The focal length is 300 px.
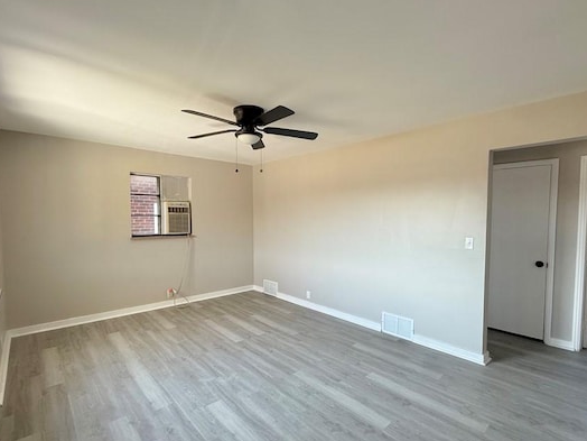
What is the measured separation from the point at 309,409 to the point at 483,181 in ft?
8.74

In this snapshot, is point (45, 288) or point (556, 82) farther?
point (45, 288)

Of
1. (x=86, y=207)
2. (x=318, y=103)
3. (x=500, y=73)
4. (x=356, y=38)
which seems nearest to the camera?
(x=356, y=38)

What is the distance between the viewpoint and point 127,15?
1593mm

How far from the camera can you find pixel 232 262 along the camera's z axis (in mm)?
5724

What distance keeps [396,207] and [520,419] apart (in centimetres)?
229

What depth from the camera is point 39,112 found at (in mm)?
3032

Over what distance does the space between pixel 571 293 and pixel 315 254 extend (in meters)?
3.09

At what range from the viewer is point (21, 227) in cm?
369

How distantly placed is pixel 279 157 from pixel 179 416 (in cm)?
405

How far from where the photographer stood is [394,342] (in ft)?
11.7

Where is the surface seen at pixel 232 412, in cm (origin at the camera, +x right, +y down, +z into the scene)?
(-47, 148, 228)

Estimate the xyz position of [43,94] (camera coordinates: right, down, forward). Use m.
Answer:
(-2.12, -1.05, 2.59)

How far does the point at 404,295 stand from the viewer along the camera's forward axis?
3.70 meters

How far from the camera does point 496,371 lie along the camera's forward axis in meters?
2.89

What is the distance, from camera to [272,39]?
1815 mm

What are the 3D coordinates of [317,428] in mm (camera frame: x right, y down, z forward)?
(169, 1473, 2104)

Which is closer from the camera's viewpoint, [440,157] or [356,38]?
[356,38]

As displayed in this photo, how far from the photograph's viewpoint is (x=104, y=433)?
202 cm

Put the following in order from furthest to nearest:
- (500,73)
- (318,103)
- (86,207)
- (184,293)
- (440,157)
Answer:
(184,293) > (86,207) > (440,157) > (318,103) > (500,73)

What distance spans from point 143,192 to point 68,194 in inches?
38.6

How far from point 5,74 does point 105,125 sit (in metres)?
1.21

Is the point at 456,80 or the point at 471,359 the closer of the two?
the point at 456,80
